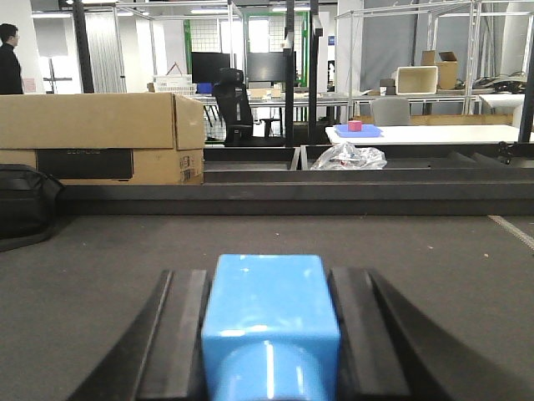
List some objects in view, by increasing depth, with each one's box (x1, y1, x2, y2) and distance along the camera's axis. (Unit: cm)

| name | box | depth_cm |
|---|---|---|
| black bag | [0, 164, 63, 251] | 88.2 |
| brown cardboard box | [0, 93, 205, 150] | 95.6 |
| brown cardboard box | [0, 150, 204, 185] | 98.5 |
| clear plastic bag | [310, 142, 387, 170] | 160.9 |
| white table | [325, 125, 519, 145] | 210.7 |
| blue tray | [335, 124, 382, 138] | 220.0 |
| gray chair | [370, 96, 410, 126] | 282.6 |

